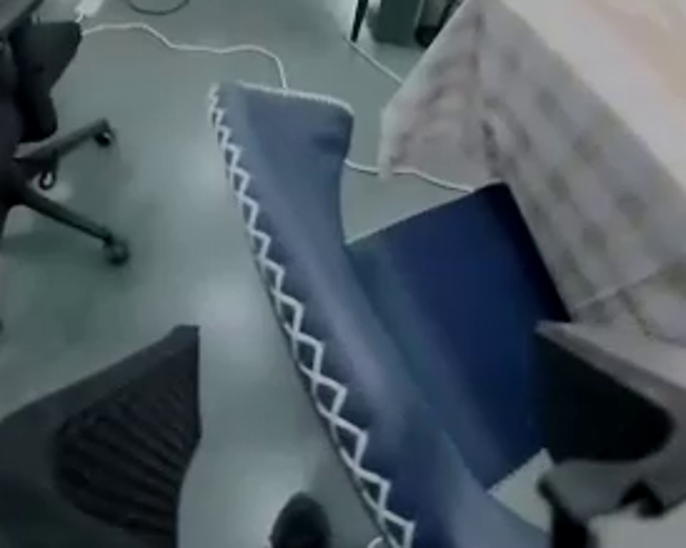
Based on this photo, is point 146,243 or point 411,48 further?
point 411,48

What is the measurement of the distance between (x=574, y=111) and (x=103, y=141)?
3.959 feet

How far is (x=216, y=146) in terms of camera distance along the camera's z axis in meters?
1.069

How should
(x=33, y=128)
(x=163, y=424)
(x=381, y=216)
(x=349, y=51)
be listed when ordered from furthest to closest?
1. (x=349, y=51)
2. (x=381, y=216)
3. (x=33, y=128)
4. (x=163, y=424)

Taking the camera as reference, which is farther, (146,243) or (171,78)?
(171,78)

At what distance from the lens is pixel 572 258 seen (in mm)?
425

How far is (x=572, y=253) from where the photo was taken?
0.420 metres

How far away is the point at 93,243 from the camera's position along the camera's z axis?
0.919 meters

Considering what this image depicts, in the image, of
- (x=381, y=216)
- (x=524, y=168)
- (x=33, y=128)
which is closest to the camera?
(x=524, y=168)

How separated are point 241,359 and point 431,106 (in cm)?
67.7

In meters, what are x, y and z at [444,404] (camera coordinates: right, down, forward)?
(0.122, 0.166, 0.477)

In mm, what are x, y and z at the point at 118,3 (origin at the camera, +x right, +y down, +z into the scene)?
(-1068, -1132, 1283)

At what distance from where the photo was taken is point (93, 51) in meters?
1.158

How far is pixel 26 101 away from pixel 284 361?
743 mm

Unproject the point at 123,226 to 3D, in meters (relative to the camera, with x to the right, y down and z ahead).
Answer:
(-0.582, -0.098, 0.947)

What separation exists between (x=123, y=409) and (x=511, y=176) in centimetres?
52.1

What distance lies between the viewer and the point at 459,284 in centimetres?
53.5

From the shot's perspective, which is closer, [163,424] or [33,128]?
[163,424]

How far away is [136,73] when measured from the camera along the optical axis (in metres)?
1.141

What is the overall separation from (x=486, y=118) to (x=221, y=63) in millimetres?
1114

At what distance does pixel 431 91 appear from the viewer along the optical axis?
0.524 metres

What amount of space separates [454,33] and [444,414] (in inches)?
19.51

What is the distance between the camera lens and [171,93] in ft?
3.692
